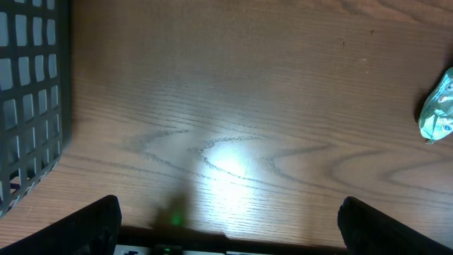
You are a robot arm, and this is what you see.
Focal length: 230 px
The forward distance from the fingertips along the gripper's pointing direction to the green packet is 0.206 metres.
The horizontal offset in the image from the tool tip to the green packet is 0.275 metres right.
